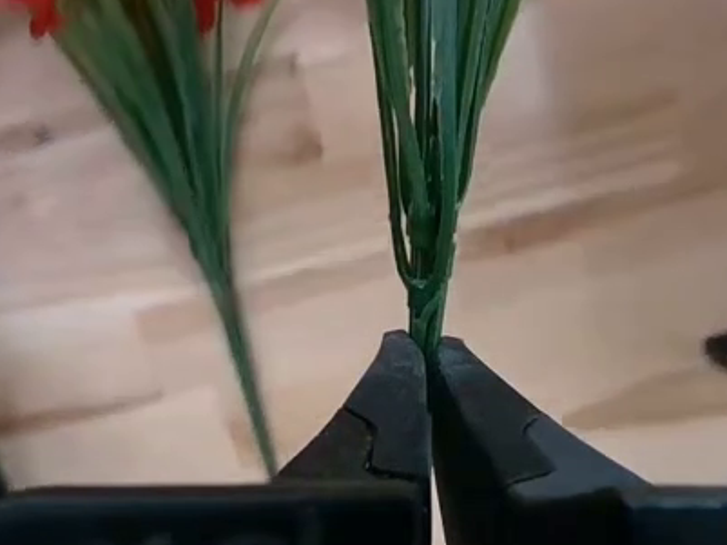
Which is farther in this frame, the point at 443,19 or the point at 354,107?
the point at 354,107

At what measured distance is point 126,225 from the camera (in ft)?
0.813

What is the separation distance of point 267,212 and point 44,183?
9.1cm

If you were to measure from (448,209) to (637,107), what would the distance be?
0.187m

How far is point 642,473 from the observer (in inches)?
11.56

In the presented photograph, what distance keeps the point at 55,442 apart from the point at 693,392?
304mm

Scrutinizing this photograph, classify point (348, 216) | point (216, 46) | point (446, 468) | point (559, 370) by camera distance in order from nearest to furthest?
point (446, 468) → point (216, 46) → point (348, 216) → point (559, 370)

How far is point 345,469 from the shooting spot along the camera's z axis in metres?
0.061

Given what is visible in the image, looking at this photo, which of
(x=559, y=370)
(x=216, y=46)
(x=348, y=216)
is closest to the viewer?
(x=216, y=46)

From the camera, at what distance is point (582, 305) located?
10.51 inches

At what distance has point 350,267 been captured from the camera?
0.844ft

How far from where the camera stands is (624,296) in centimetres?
26.7

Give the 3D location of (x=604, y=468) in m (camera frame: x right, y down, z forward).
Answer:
(0.026, 0.021, 0.062)

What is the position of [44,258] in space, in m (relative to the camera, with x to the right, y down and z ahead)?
(-0.135, -0.006, 0.250)

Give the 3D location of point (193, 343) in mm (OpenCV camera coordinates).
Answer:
(-76, 31, 263)

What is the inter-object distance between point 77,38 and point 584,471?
0.217 meters

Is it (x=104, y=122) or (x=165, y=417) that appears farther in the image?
(x=165, y=417)

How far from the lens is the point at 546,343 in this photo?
27.1cm

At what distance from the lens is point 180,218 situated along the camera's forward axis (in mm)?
244

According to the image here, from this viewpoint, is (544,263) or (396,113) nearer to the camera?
(396,113)

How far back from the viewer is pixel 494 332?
26.9 centimetres

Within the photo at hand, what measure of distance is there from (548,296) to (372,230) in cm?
8.6

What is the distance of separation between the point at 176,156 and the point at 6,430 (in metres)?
0.155
